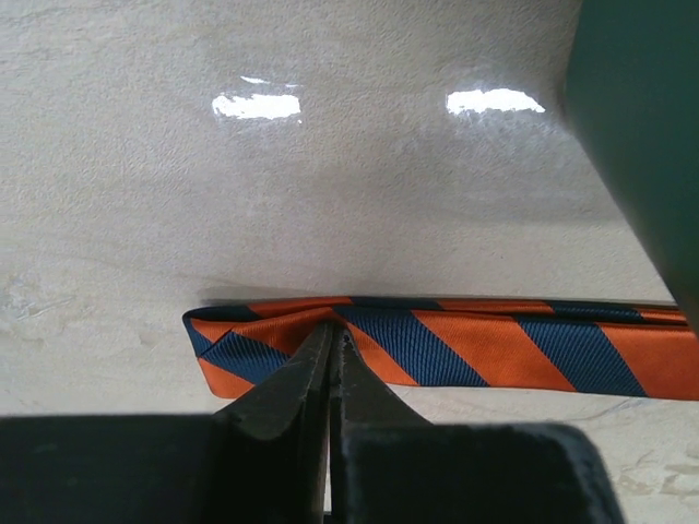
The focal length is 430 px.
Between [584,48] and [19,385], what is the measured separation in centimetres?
25.0

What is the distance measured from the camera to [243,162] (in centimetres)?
11.7

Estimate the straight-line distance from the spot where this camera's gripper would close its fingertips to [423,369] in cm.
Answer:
3.5

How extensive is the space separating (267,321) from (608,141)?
0.11 m

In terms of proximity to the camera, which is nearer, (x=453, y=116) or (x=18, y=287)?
(x=453, y=116)

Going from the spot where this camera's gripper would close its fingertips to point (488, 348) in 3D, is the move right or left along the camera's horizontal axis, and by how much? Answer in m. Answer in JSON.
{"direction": "right", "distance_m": 0.053}

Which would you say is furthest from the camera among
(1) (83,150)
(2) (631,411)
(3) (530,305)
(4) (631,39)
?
(2) (631,411)

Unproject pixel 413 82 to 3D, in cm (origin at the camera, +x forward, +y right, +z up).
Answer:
(10.1, 1.4, 4.4)

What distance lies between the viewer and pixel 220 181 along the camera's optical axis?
12.1 centimetres

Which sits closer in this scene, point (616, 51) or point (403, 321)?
point (616, 51)

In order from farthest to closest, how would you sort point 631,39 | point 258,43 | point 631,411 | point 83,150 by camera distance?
point 631,411, point 83,150, point 258,43, point 631,39

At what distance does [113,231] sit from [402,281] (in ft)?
0.31

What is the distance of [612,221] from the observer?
0.396ft

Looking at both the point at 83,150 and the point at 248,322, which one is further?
the point at 248,322

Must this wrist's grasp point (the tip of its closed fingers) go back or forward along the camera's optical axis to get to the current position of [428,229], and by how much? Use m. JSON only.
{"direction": "back", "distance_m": 0.021}

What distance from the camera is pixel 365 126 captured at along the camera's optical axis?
0.356 ft

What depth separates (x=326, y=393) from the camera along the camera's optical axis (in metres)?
0.09

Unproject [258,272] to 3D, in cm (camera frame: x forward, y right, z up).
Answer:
(14.2, -3.3, -0.2)

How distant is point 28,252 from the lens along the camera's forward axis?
14.3 cm

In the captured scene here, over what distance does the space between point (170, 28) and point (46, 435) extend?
9.5cm

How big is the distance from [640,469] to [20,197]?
280 mm

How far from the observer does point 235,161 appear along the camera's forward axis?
0.384 ft

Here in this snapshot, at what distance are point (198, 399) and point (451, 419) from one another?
11.4 centimetres

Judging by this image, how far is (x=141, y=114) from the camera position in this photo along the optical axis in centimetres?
11.0

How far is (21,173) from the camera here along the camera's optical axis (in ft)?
0.41

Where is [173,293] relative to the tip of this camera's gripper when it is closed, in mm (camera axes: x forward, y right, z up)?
(2, -57, 15)

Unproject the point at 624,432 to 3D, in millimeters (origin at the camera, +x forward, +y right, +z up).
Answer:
(186, 118, -74)
